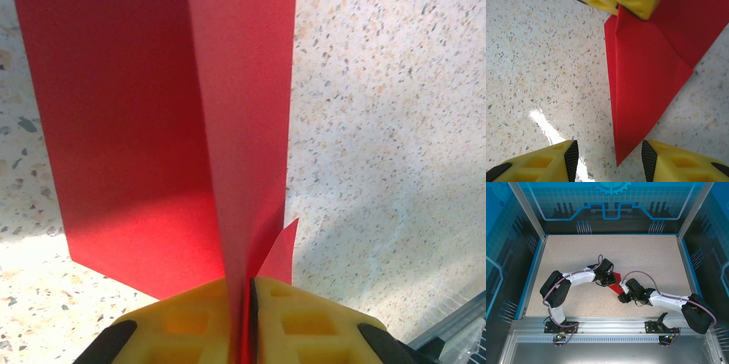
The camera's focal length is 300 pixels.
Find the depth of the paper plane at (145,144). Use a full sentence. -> The distance between the lens and the paper plane at (145,144) is 9.6 cm.
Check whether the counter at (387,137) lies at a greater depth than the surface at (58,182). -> Yes.
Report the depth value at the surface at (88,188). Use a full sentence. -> Seen from the camera, the surface at (88,188) lies at a depth of 9.7 cm.
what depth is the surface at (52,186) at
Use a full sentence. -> The range from the camera to the surface at (52,186) is 9.5 cm.
